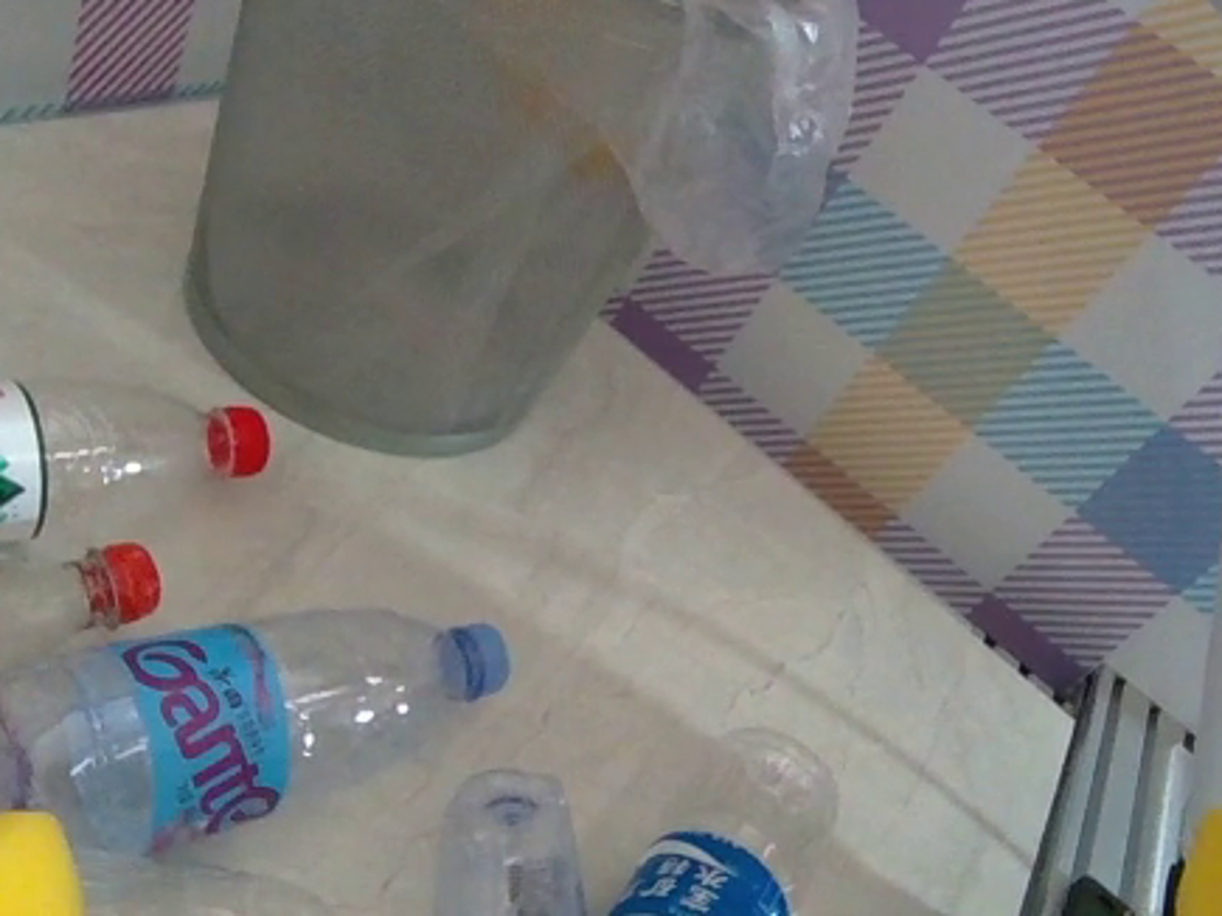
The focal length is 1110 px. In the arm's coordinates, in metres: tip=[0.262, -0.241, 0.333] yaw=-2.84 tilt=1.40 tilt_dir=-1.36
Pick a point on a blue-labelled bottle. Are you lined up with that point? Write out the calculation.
Blue-labelled bottle: at (214, 717)
Going straight down, the gripper lands: below the image
Gap right in the image ≈ -0.029 m
Gap up in the image ≈ 0.180 m
Image right, in the arm's axes = (cos(yaw), sin(yaw)) = (cos(-2.84), sin(-2.84)) = (-0.955, -0.297)
Image up, in the arm's axes = (-sin(yaw), cos(yaw)) = (0.297, -0.955)
Move = gap right · image right + gap up · image up = -0.029 · (-0.955, -0.297) + 0.180 · (0.297, -0.955) = (0.081, -0.163) m
Target = tip + move = (0.262, -0.241) + (0.081, -0.163) = (0.343, -0.404) m
Length of the move = √(0.081² + (-0.163)²) = 0.182 m
Lined up (within 0.02 m)? 0.182 ≥ 0.02, so no
